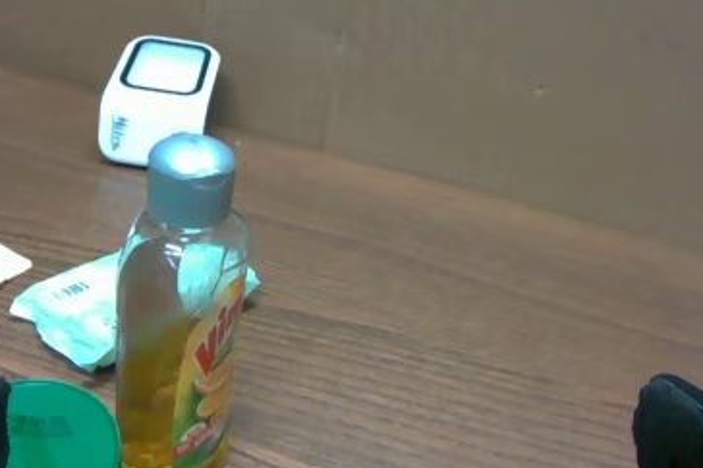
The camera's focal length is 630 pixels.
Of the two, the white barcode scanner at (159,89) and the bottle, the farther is the white barcode scanner.
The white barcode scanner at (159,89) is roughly nine centimetres across.
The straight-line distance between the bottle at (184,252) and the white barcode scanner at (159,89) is thirty-five centimetres.
